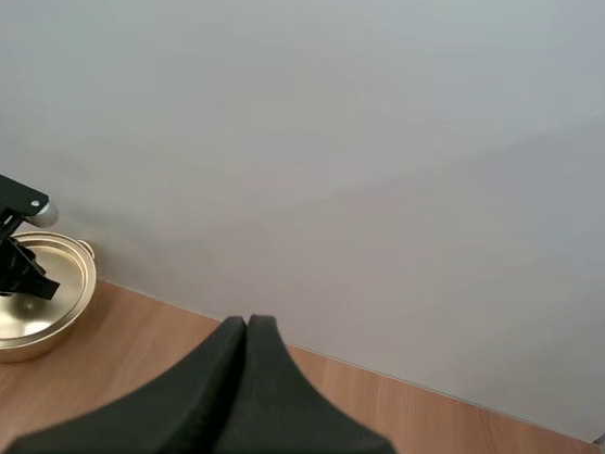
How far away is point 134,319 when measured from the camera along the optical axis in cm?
62.7

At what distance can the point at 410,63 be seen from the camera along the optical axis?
0.36 m

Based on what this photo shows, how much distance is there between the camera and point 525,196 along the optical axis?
413 mm

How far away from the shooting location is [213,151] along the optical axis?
18.49 inches

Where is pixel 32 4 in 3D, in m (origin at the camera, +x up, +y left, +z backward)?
(0.224, 0.273, -0.412)

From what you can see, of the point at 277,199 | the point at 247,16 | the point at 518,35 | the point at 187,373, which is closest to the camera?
the point at 187,373

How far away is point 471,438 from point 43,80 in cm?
71.0

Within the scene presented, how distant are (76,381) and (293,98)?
0.45 metres

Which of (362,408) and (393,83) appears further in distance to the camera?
(362,408)

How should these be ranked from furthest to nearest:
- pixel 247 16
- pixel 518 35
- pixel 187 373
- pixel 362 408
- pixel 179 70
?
pixel 362 408 > pixel 179 70 > pixel 247 16 > pixel 518 35 > pixel 187 373

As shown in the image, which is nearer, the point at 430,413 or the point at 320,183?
the point at 320,183

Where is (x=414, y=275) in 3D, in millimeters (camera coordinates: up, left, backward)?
(-58, -134, -507)

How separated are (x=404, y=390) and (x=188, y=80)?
51.4 centimetres

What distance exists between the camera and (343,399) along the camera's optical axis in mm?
596

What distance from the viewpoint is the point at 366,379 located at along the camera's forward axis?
628 millimetres

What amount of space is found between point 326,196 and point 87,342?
39.8cm

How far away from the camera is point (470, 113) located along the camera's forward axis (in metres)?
0.38

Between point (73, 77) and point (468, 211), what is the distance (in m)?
0.45

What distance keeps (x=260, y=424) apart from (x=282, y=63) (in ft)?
1.23

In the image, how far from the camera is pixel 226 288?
60.8 centimetres

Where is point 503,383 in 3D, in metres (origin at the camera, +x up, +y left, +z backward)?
(-0.217, -0.278, -0.586)

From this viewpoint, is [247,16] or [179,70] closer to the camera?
[247,16]

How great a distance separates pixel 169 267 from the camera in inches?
24.11
